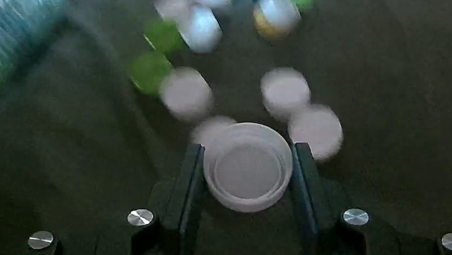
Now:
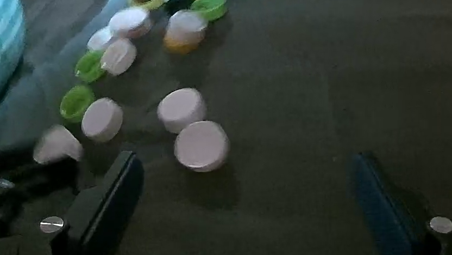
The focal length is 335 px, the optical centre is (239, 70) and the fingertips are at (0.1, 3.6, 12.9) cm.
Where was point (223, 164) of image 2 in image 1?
[339, 151]
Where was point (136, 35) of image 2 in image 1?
[216, 8]
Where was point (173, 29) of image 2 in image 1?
[266, 10]
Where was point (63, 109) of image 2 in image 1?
[133, 76]
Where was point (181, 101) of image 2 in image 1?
[288, 84]
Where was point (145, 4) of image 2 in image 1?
out of view
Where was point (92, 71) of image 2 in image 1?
[165, 39]
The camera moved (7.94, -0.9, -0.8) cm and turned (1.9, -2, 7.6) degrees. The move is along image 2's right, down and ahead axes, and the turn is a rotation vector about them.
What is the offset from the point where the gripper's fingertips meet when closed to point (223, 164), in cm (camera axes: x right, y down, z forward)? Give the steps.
Same point in image 1: (339, 151)
Lens distortion: small
Corrected for the turn = (339, 151) rotated by (-1.9, 2, -7.6) degrees = (364, 149)
Parallax in x = 364 − 223 = 141 px
Pixels from centre = 364 − 239 = 125 px
Depth = (focal length × move right − pixels from centre × move ahead) / parallax = (335 × 7.94 − 125 × (-0.8)) / 141 = (2659.9 − (-100)) / 141 = 2759.9 / 141 = 19.6 cm
Right of the camera ≈ -1.0 cm
Down from the camera ≈ 5.7 cm
Offset = (right, down, depth) − fingertips = (-1.0, 5.7, 19.6) − (0.1, 3.6, 12.9) = (-1.1, 2.1, 6.7) cm
Between the fingers? no
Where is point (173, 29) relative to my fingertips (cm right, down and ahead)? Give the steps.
Same point in image 1: (266, 10)
Lens distortion: small
Corrected for the turn = (266, 10) rotated by (-1.9, 2, -7.6) degrees = (270, 17)
Parallax in x = 270 − 173 = 97 px
Pixels from centre = 270 − 239 = 31 px
Depth = (focal length × move right − pixels from centre × move ahead) / parallax = (335 × 7.94 − 31 × (-0.8)) / 97 = (2659.9 − (-24.8)) / 97 = 2684.7 / 97 = 27.7 cm
Right of the camera ≈ -5.6 cm
Down from the camera ≈ -3.4 cm
Offset = (right, down, depth) − fingertips = (-5.6, -3.4, 27.7) − (0.1, 3.6, 12.9) = (-5.7, -7.0, 14.8) cm
Between the fingers? no
